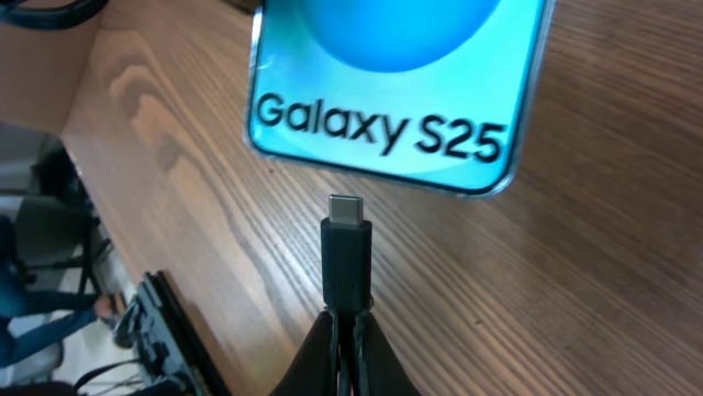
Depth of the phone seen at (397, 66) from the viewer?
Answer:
~8.3 centimeters
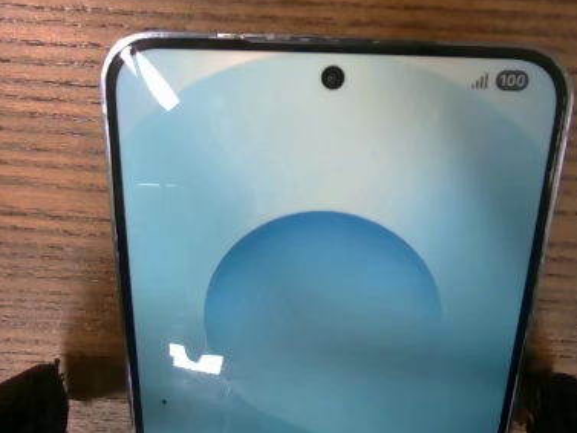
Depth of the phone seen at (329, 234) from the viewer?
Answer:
~8.4 centimeters
